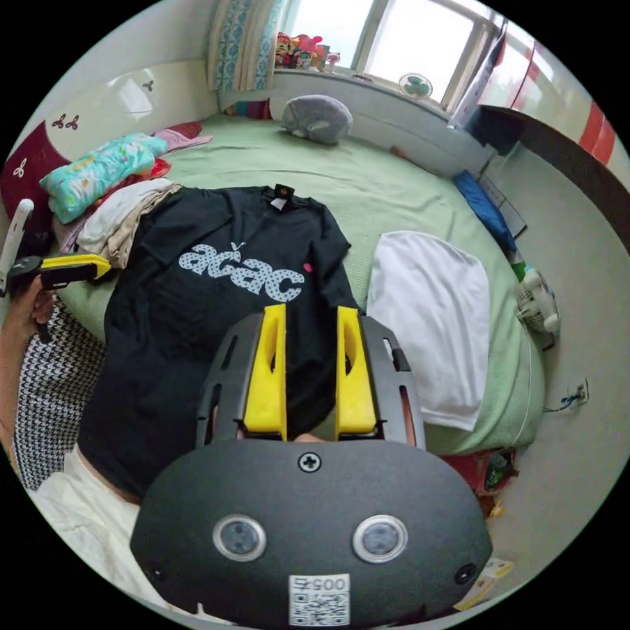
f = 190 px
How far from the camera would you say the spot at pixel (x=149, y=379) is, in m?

Around 0.263 meters

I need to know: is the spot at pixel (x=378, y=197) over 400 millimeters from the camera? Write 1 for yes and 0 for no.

1

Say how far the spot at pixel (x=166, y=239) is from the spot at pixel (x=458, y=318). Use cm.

Around 72.9 centimeters

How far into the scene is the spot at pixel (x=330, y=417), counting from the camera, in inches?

Around 12.9 inches

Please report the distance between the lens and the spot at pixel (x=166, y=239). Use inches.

Around 15.9 inches

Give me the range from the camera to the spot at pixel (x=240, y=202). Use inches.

Around 20.5 inches

